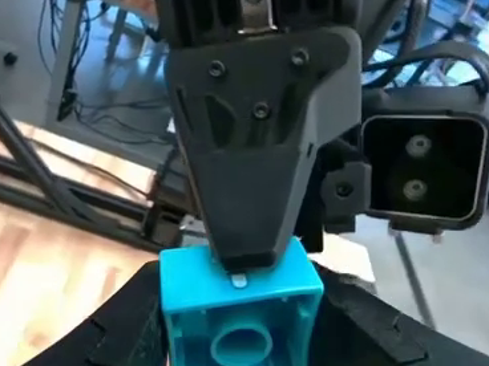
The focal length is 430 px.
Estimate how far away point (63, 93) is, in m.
1.650
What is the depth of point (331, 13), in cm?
13.1
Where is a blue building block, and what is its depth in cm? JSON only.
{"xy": [237, 322], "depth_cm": 8.6}
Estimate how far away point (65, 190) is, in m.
0.596
